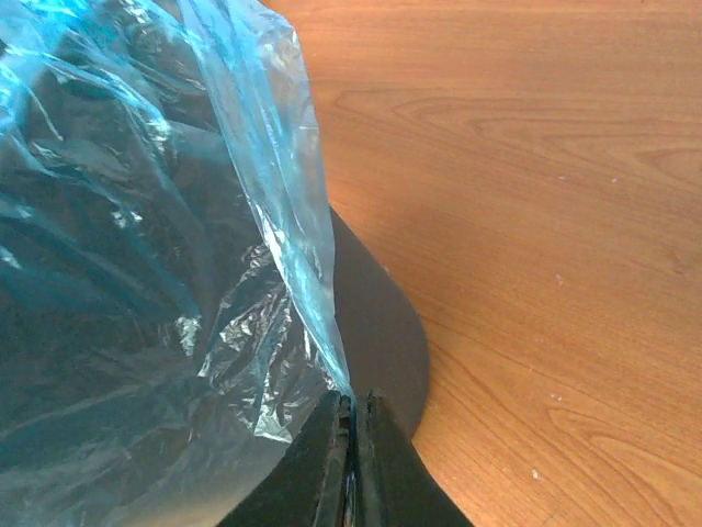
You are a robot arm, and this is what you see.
**Question:** Which one's nearer, point x=614, y=496 or point x=641, y=179? Format: JSON
**Answer:** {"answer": "point x=614, y=496"}

**Question:** Of point x=369, y=156 and point x=531, y=300, is the latter farther from the camera? Format: JSON
**Answer:** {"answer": false}

**Question:** Find the distance between point x=332, y=113 and the camera. [centimeters] Format: JSON
**Answer:** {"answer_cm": 50.9}

**Question:** What is the distance between the camera and point x=440, y=361? [centimeters] Format: JSON
**Answer:** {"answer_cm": 31.6}

**Question:** How far are point x=444, y=69 and point x=369, y=156 from each other? [centimeters] Format: JSON
**Answer:** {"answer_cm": 12.1}

**Question:** What distance separates point x=444, y=69 from the camera? [centimeters] Format: JSON
**Answer:** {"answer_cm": 44.7}

**Question:** how far is point x=641, y=179 from point x=614, y=496 in real life
[centimeters] Format: JSON
**Answer:** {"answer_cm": 20.8}

